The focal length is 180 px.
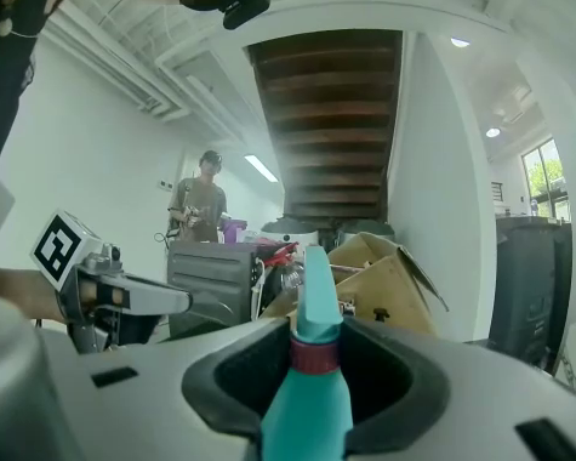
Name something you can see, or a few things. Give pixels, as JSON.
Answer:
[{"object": "spray bottle", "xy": [302, 425]}]

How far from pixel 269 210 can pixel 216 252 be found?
12.414ft

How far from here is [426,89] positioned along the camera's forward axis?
88.4cm

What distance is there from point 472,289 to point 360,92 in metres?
1.700

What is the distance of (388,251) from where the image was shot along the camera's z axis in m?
0.562

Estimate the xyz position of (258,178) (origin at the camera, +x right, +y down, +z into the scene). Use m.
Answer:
(-0.593, -1.025, 3.615)

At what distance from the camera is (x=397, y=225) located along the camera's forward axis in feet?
5.957

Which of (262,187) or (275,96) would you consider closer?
(275,96)

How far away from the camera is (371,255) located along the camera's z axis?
2.993 ft

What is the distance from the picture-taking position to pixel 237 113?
205.4cm

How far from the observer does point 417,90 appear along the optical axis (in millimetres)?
1022

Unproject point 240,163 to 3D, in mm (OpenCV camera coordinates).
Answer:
(-841, -1165, 3100)

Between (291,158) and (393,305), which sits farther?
(291,158)

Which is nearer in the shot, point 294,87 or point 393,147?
point 294,87

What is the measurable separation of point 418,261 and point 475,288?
677 millimetres

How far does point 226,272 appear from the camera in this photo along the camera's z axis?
30.16 inches

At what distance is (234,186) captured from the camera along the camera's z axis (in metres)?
3.311

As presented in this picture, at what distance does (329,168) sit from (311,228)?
34.57 inches
